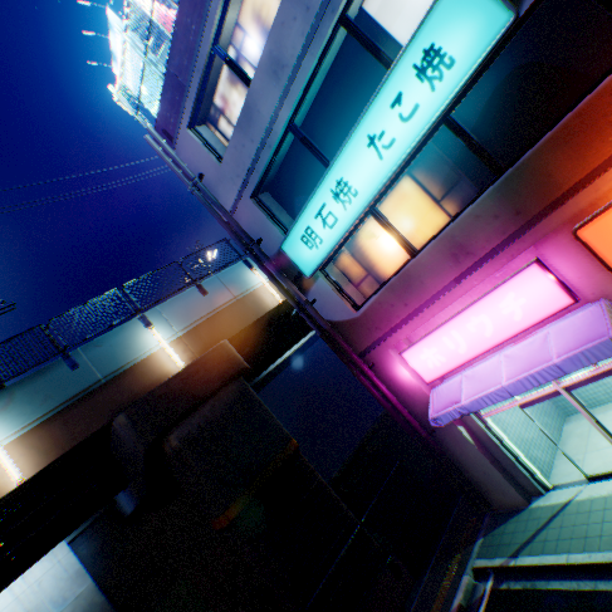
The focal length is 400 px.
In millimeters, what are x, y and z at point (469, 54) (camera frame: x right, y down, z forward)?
(2827, -4352, 6467)

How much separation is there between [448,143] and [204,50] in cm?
693

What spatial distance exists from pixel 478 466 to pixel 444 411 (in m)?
2.37

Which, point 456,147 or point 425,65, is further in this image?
point 456,147

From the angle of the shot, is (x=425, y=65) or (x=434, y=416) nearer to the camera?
(x=425, y=65)

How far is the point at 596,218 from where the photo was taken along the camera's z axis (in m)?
6.66

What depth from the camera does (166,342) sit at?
1460cm

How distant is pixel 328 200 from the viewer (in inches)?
391

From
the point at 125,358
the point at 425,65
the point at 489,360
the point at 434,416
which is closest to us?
the point at 425,65

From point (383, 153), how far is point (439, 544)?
1143cm

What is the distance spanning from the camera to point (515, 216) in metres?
7.39

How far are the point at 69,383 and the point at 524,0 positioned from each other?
1449 cm

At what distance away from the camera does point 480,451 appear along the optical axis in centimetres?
1092

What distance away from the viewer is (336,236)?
408 inches

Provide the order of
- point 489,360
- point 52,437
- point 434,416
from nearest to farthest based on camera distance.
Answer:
1. point 489,360
2. point 434,416
3. point 52,437

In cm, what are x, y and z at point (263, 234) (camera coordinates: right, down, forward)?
(-128, -225, 1227)

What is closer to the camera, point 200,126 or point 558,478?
point 558,478

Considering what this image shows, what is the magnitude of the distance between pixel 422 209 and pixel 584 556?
794cm

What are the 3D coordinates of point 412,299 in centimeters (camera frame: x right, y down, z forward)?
(268, -20, 989)

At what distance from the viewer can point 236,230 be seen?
1240 cm

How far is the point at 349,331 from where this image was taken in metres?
11.9

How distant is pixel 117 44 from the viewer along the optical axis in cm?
1460

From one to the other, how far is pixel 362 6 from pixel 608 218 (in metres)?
6.33
